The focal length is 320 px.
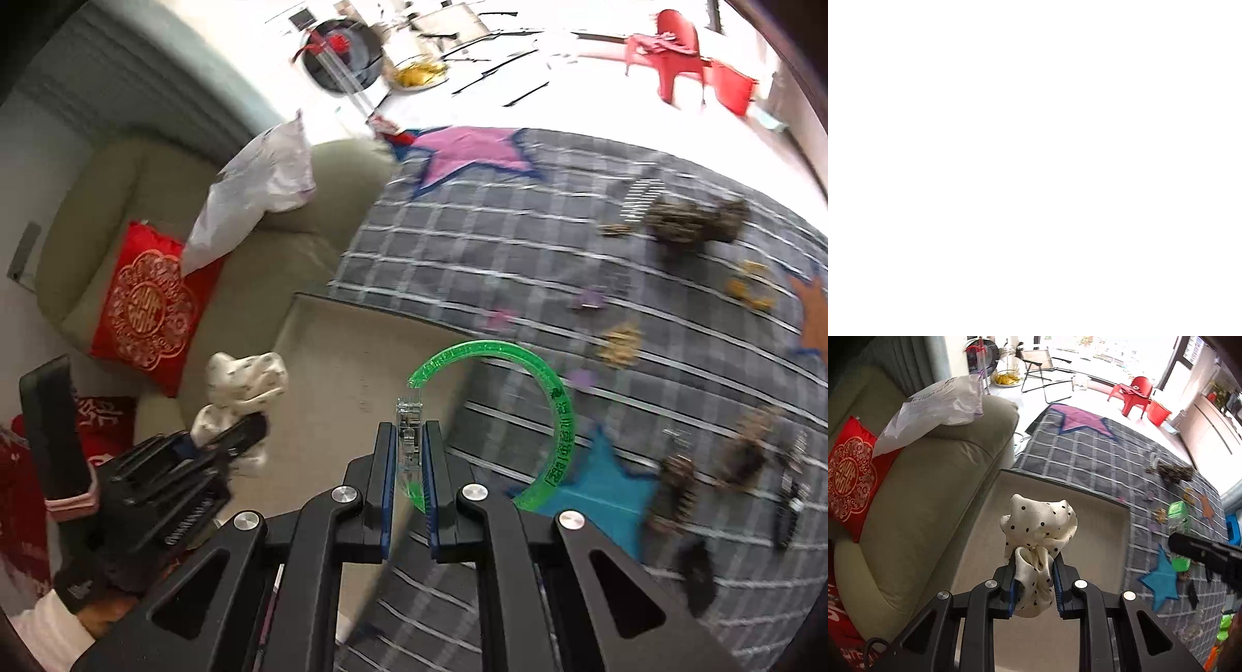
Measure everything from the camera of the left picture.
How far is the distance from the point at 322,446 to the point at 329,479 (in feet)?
0.108

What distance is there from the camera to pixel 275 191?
1.536ft

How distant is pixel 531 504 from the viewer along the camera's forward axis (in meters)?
0.119

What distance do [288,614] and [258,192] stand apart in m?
0.637

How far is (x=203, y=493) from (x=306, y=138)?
1.940 feet

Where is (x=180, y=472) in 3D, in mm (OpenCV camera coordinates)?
(-119, 63, 129)

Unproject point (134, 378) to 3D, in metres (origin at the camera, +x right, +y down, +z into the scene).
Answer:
(-0.823, 0.078, 0.708)

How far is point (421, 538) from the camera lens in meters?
0.227

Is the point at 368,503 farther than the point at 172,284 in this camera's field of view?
No

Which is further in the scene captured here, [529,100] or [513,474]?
[529,100]

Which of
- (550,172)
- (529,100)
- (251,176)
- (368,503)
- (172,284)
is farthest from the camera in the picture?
(529,100)

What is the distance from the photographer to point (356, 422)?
0.925ft

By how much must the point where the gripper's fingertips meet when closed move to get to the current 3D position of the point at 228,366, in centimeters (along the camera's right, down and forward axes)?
(-12.2, -2.7, 6.6)

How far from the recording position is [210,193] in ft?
2.054

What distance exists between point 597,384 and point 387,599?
25.2 cm

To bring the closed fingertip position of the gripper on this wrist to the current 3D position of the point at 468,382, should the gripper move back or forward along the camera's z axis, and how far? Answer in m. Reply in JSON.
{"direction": "forward", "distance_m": 0.122}

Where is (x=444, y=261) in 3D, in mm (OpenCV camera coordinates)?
(39, -90, 301)

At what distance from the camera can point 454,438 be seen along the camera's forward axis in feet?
0.802

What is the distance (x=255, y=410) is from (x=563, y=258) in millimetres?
276

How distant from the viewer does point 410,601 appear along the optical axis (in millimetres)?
211

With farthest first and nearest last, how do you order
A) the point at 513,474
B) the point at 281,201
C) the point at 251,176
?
the point at 251,176 → the point at 281,201 → the point at 513,474

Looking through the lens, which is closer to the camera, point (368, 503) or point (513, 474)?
point (368, 503)

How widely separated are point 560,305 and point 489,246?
9.1 cm

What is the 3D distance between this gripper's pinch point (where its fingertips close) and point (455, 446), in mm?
125

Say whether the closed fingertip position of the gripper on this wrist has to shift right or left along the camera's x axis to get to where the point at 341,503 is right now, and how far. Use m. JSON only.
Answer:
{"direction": "left", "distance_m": 0.017}

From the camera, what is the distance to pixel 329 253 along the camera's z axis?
0.532 m

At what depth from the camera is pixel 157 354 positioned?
0.640 m
